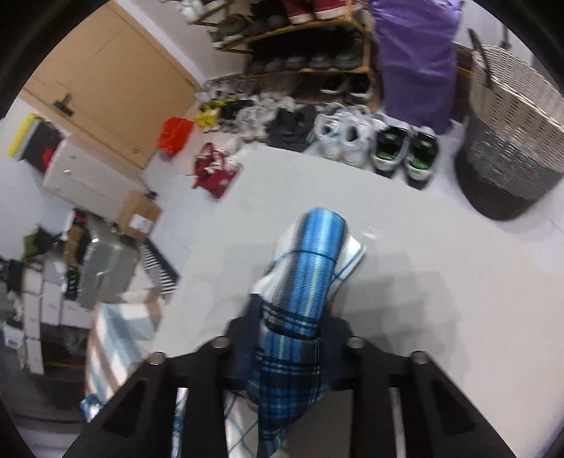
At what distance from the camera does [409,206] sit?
0.14m

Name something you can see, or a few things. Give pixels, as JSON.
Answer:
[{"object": "woven laundry basket", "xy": [510, 140]}]

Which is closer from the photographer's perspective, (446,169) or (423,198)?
(423,198)

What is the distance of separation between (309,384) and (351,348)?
37 mm

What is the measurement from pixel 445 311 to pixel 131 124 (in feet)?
5.87

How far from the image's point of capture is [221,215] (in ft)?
0.64

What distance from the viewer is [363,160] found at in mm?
604

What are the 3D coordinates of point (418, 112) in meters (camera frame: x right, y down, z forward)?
(0.457, -0.464, 0.559)

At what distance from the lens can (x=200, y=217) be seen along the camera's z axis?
88.2 centimetres

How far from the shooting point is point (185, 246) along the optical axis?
0.87 m

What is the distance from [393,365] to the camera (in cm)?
6.5

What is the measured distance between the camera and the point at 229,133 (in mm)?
972

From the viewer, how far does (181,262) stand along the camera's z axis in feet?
2.79

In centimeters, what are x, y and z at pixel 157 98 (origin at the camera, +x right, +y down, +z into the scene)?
(-96.2, -106.8, 110.1)

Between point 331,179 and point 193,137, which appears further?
point 193,137

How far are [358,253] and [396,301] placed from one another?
0.132ft

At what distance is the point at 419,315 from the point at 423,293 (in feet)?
0.05

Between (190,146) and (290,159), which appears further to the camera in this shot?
(190,146)
